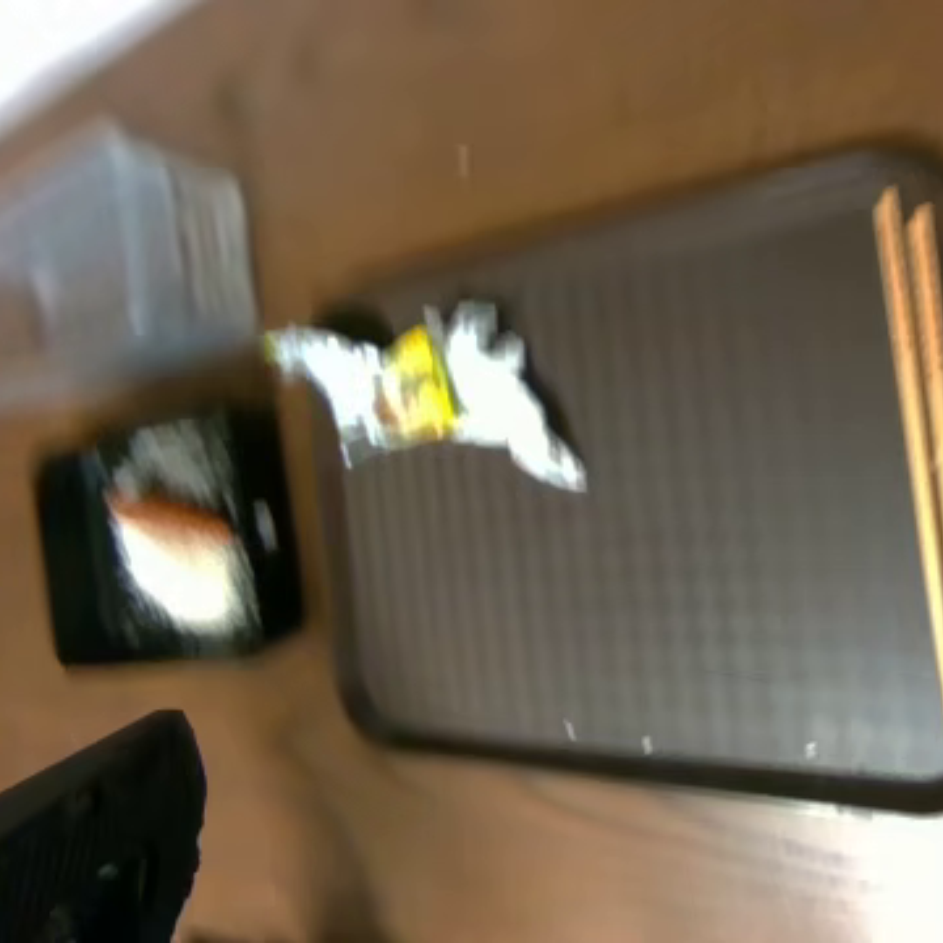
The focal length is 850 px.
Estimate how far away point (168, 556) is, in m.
0.667
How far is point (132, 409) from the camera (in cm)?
68.7
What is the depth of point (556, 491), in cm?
47.9
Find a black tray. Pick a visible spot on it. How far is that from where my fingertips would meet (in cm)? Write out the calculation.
Where the fingertips would meet: at (590, 780), depth ~ 9.5 cm
Black tray: at (661, 629), depth ~ 45.1 cm
Ahead = object depth - fingertip depth = 45.1 - 9.5 = 35.6 cm
Right of the fingertips ~ 3.7 cm
Down from the fingertips ~ 5.1 cm
Total distance = sqrt(ahead**2 + right**2 + down**2) = sqrt(35.6**2 + 3.7**2 + 5.1**2) = 36.2 cm
